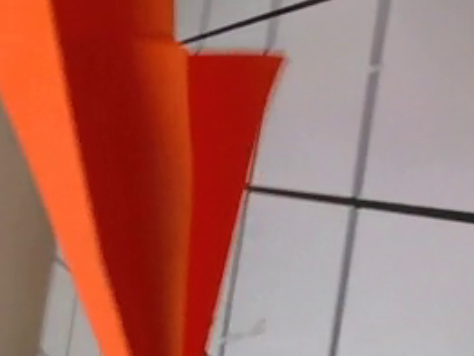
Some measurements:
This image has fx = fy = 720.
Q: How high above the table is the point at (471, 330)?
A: 0.0 centimeters
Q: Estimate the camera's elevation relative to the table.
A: 19.0 centimeters
